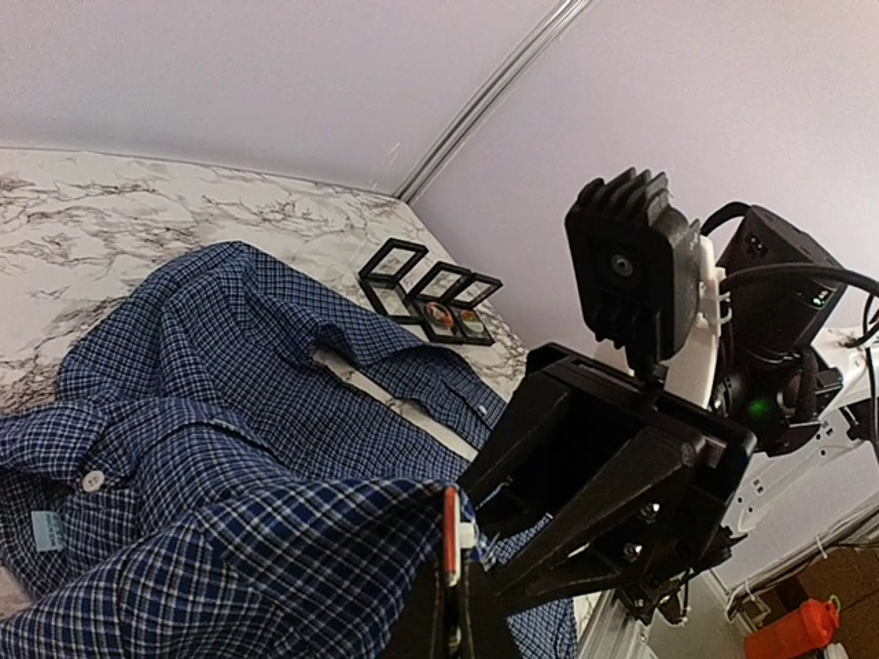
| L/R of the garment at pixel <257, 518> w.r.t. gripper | left |
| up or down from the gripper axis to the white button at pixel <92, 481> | down |
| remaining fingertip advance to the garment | 0.032 m |
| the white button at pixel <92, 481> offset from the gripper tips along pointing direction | 0.067 m |
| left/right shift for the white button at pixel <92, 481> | 0.177 m left |
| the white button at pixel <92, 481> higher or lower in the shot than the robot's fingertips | higher |
